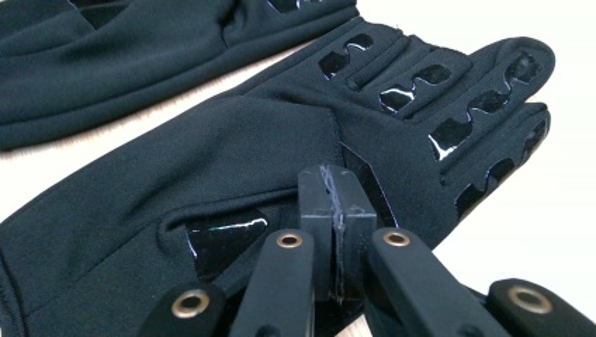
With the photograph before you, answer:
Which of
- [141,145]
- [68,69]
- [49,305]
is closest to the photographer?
[49,305]

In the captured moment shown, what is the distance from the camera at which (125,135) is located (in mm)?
142

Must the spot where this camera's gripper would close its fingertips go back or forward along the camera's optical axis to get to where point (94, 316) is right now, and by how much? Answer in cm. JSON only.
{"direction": "back", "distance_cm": 1.8}

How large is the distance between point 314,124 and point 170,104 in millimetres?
74

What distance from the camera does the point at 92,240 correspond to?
105 mm

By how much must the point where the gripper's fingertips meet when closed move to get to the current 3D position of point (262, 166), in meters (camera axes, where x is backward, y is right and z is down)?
(-0.015, -0.024, -0.007)

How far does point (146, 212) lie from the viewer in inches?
4.48

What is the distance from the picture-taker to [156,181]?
116mm

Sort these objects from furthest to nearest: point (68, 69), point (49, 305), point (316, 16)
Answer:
point (316, 16)
point (68, 69)
point (49, 305)

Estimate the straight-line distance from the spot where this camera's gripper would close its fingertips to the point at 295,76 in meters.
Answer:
0.07

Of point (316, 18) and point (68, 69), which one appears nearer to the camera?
point (68, 69)

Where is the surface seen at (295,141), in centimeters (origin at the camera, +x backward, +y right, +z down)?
(-13.8, -0.1, -1.2)

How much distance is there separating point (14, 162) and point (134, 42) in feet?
0.26

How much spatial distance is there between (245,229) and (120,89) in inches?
3.83

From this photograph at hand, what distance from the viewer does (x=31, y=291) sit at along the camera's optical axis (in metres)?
0.10

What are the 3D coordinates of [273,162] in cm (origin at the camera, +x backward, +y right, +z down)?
(-12.9, -1.0, -0.3)

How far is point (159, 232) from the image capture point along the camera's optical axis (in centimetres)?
10.8

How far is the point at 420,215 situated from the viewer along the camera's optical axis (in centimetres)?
11.4

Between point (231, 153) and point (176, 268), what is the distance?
50 millimetres

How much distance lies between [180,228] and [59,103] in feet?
0.29

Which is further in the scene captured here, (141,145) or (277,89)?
(277,89)

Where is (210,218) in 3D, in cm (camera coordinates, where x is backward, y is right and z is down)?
(-11.3, -3.2, 1.9)

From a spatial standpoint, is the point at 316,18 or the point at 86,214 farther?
the point at 316,18

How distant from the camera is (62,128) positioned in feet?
0.45

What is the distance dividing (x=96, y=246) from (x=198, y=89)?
0.09 meters

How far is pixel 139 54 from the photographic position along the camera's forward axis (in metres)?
0.16

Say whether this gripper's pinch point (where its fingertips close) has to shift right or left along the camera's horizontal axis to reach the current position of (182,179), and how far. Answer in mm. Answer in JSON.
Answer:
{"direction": "left", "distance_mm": 55}
